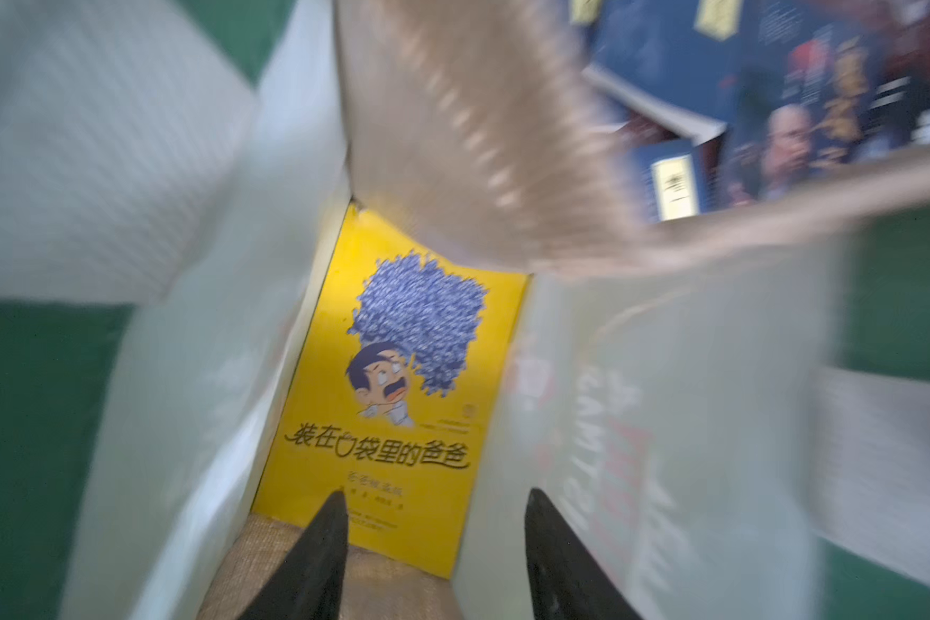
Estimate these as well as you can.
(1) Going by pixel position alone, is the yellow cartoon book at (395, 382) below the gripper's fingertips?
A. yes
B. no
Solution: B. no
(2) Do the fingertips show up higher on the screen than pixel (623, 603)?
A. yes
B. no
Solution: A. yes
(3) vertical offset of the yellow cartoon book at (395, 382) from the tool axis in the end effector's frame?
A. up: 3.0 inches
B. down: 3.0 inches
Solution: B. down: 3.0 inches
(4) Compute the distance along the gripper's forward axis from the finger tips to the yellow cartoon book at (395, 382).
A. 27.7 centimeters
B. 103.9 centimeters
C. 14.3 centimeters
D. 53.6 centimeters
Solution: C. 14.3 centimeters
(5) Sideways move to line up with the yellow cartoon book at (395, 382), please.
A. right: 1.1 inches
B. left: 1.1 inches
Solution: B. left: 1.1 inches
